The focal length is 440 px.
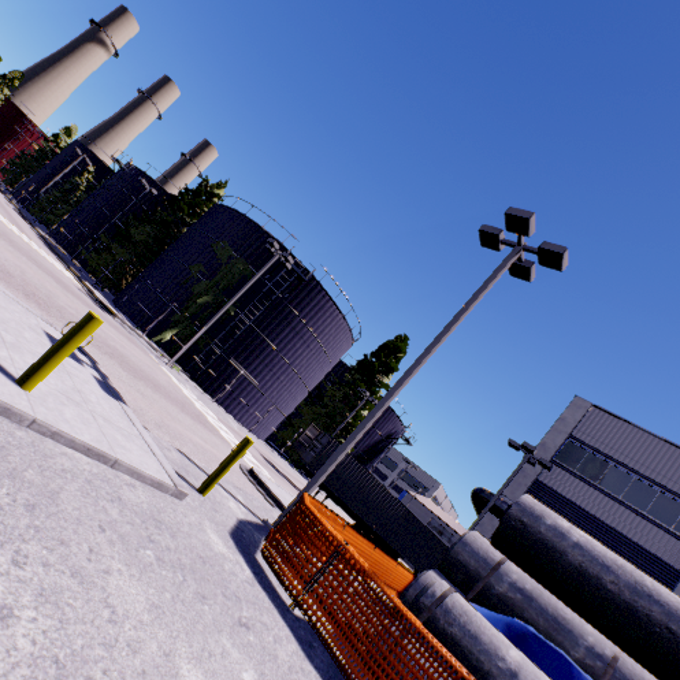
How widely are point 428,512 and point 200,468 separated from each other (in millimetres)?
68662

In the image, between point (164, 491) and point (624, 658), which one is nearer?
point (164, 491)

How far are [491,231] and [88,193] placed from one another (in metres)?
64.1

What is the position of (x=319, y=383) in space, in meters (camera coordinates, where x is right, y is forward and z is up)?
(-2.35, 45.17, -4.57)

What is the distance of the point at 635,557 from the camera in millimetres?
21958

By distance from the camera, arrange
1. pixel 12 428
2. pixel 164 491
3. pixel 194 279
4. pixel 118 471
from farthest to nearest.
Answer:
pixel 194 279 → pixel 164 491 → pixel 118 471 → pixel 12 428

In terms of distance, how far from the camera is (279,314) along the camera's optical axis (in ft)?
110

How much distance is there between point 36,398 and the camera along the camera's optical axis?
16.3 ft

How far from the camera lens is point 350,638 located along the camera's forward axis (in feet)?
19.4

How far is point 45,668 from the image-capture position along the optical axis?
229cm

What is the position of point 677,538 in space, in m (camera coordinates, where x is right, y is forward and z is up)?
(15.98, 21.90, -9.50)

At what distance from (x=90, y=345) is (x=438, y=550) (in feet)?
82.3

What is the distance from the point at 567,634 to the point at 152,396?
13.2 metres

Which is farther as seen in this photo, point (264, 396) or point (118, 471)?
point (264, 396)

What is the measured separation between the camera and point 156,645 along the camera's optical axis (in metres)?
3.24

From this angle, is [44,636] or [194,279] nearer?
[44,636]

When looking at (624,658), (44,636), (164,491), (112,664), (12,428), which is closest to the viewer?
(44,636)

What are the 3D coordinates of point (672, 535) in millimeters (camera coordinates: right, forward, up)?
(15813, 22018, -9426)

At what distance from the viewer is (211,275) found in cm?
3288

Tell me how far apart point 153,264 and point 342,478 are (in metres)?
23.4

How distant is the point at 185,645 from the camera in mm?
3544

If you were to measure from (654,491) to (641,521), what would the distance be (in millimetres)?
1815

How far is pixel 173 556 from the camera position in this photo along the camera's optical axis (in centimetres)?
477
